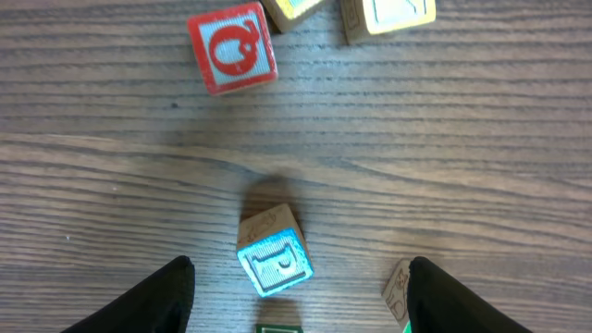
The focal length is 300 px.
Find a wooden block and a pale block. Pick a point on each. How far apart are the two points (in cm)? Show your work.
Wooden block: at (231, 40), depth ~ 11.6 cm
Pale block: at (375, 18), depth ~ 11.9 cm
Offset across the image ~ 5.7 cm
Depth offset = 11.9 - 11.6 = 0.3 cm
Distance = sqrt(offset across the image**2 + depth offset**2) = sqrt(5.7**2 + 0.3**2) = 5.7 cm
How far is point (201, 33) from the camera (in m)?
0.114
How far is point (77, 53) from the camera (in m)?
0.137
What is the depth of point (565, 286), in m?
0.206
